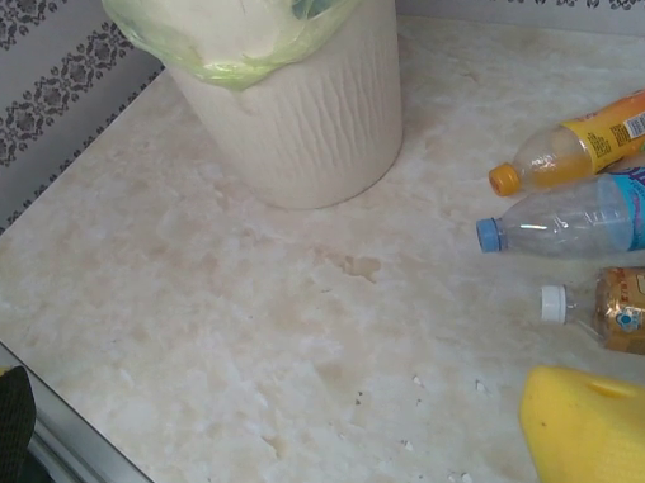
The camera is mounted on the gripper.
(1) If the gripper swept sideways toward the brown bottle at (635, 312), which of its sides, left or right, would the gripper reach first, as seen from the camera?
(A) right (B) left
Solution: B
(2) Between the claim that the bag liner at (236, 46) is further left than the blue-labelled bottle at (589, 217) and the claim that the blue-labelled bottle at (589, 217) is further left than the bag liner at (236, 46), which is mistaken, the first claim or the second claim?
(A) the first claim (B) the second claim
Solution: B
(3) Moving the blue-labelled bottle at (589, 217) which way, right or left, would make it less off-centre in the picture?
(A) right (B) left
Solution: B
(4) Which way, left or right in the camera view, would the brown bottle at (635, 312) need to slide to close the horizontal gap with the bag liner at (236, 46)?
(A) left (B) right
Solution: A
